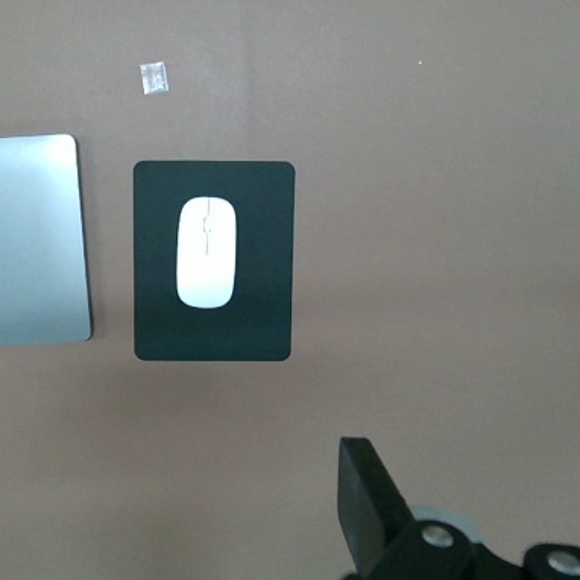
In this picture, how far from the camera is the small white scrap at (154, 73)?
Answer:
59 cm
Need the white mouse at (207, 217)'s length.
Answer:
11 cm
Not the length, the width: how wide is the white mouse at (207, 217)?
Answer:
6 cm
